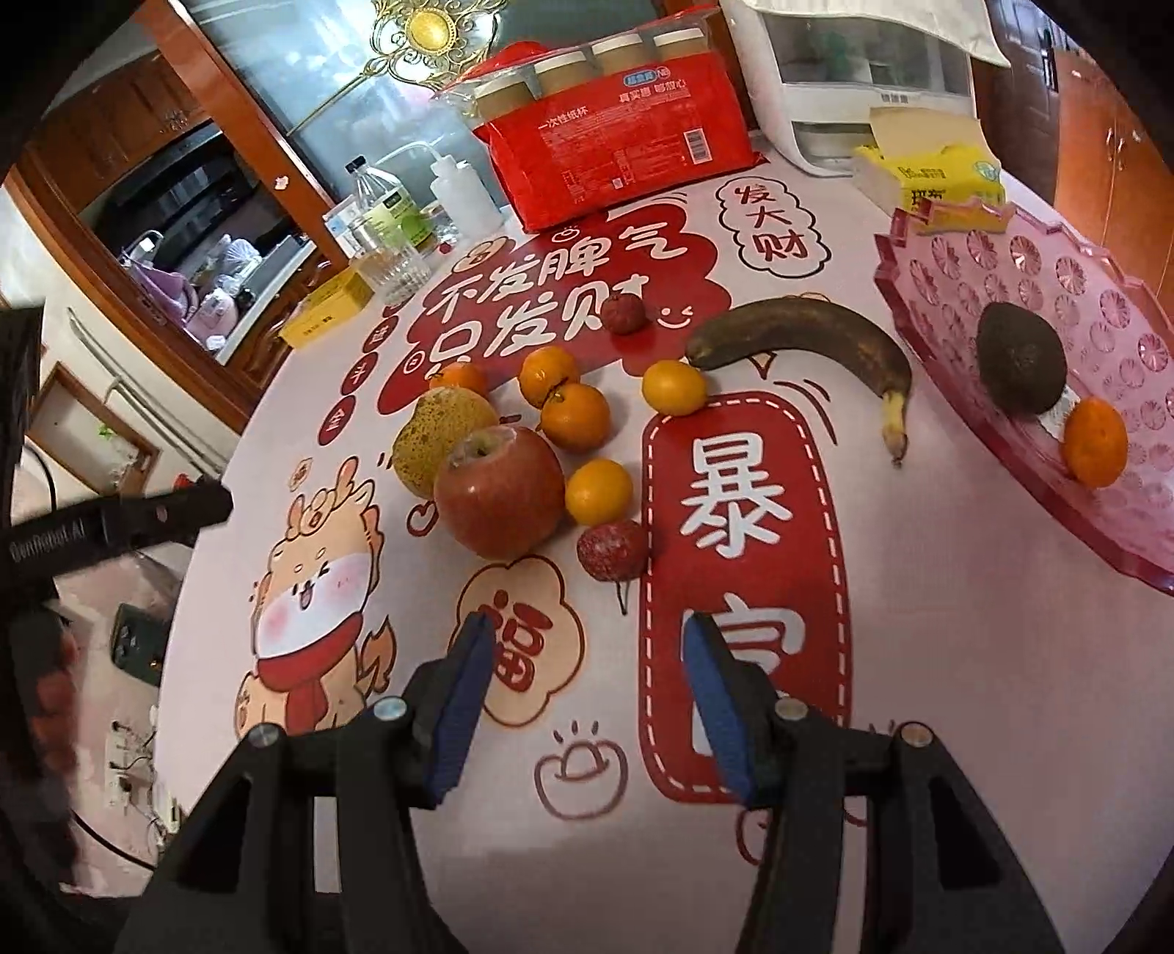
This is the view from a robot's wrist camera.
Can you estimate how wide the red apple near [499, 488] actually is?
roughly 0.066 m
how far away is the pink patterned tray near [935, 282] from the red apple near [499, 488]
The distance is about 0.276 m.
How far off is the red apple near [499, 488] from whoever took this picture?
Roughly 0.206 m.
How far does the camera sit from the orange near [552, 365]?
Estimated at 0.260 m.
